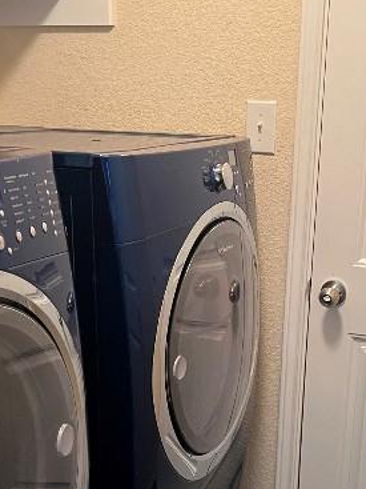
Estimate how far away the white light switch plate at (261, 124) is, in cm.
177.8
